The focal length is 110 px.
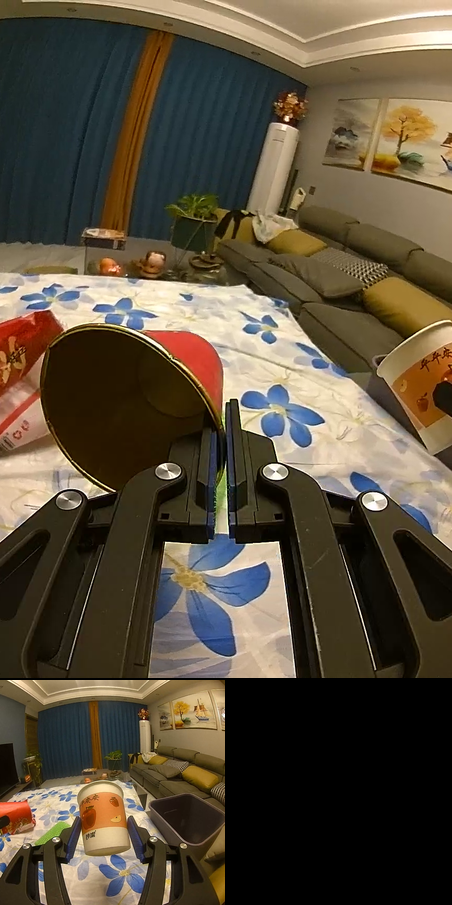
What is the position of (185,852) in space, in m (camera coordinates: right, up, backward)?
(0.056, -0.045, -0.057)

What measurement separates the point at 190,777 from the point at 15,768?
307.5cm

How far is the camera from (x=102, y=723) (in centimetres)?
277.6

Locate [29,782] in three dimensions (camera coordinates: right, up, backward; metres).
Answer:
(-1.688, 0.226, -1.716)

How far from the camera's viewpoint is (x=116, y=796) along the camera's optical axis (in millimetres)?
130

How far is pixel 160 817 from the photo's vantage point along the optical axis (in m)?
0.260

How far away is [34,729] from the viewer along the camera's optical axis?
220.8 cm

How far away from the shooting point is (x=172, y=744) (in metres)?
2.203

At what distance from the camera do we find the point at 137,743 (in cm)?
319.5

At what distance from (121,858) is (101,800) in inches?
6.86

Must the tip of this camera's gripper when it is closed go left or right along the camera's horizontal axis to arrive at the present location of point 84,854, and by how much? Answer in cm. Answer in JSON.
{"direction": "left", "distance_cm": 5.5}

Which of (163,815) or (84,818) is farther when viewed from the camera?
(163,815)

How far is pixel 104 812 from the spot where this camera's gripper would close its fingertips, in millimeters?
24

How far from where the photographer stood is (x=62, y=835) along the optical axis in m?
0.082

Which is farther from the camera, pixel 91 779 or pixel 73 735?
pixel 73 735

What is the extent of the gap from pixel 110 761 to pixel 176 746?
188.2cm

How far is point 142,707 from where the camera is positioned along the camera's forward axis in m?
2.696

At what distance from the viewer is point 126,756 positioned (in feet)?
10.860

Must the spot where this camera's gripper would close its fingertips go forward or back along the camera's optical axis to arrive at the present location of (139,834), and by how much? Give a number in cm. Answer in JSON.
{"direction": "back", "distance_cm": 4.3}

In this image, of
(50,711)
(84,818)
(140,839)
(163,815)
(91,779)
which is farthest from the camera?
(50,711)

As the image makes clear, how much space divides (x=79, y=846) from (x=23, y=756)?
8.956 ft

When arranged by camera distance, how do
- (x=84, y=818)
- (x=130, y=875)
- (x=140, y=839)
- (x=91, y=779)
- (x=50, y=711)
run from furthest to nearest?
1. (x=50, y=711)
2. (x=91, y=779)
3. (x=130, y=875)
4. (x=84, y=818)
5. (x=140, y=839)

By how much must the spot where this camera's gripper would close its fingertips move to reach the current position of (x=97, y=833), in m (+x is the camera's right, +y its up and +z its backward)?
(-0.005, -0.003, 0.031)

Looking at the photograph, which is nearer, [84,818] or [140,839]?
[140,839]

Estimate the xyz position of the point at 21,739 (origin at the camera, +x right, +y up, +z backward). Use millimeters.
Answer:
(-2149, 1311, -1631)

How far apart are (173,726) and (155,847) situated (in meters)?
2.936

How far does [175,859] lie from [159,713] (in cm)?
351.1
